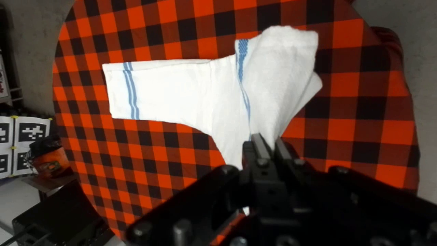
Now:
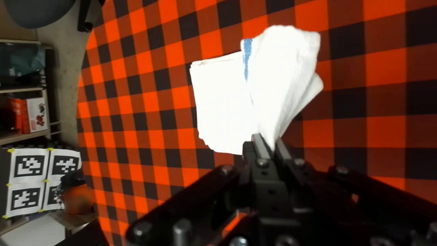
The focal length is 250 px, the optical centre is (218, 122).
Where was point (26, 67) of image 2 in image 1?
out of view
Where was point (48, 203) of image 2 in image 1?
[18, 168]
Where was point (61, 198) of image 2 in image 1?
[32, 164]
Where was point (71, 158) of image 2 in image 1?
[37, 125]
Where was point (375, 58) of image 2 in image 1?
hidden
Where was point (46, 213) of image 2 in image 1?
[17, 178]
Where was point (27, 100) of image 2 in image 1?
out of view
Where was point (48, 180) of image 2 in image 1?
[15, 147]
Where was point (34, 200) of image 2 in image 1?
[3, 166]
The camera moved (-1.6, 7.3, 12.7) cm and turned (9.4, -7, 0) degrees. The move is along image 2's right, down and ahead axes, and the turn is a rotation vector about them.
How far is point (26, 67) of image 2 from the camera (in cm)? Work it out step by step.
In image 1: out of view, so can't triangulate
Estimated depth ≈ 171.2 cm
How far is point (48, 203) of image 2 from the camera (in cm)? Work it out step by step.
In image 1: (18, 168)
Lens distortion: small
Corrected for the turn = (18, 168) rotated by (-9.4, 7, 0) degrees = (57, 206)
Disparity in x = 57 - 48 = 9 px, too small to triangulate
Estimated depth ≈ 191.3 cm
